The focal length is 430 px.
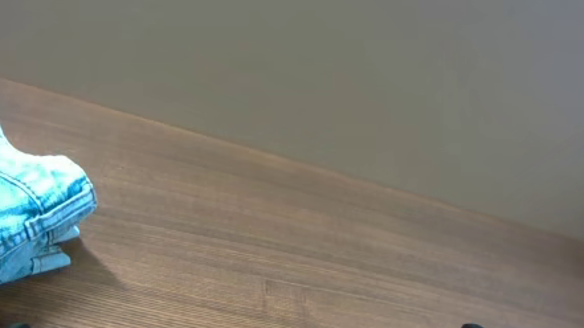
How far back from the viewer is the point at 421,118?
24.85 inches

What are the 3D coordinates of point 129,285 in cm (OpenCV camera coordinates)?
(-12.6, 9.4, 31.7)

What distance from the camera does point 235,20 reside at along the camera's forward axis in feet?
1.784

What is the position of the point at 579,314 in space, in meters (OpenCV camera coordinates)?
(0.347, 0.183, 0.540)

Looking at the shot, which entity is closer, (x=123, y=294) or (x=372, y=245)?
(x=123, y=294)

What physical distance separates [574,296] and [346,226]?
1.048ft

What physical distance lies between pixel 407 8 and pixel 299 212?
28.5 cm

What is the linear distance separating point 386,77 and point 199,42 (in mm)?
250

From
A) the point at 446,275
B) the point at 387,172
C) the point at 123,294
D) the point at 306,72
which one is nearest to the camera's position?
the point at 123,294

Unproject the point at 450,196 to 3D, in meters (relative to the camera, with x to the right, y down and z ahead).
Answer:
(0.249, 0.052, 0.701)

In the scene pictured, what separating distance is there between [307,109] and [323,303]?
302 millimetres

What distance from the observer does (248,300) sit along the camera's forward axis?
35.1cm

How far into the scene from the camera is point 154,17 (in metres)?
0.533

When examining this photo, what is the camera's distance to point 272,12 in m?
0.544

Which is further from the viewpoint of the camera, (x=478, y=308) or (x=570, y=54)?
(x=570, y=54)

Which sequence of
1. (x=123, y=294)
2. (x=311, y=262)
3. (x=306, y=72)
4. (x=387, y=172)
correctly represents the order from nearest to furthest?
(x=123, y=294) → (x=311, y=262) → (x=306, y=72) → (x=387, y=172)

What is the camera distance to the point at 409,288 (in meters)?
0.453

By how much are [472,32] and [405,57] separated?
85mm

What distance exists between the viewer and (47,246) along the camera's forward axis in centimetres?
29.6

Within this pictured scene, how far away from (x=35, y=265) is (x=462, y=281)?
44.7cm

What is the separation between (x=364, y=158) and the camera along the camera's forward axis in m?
0.654

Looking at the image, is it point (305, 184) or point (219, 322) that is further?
point (305, 184)

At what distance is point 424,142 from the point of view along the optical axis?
649mm
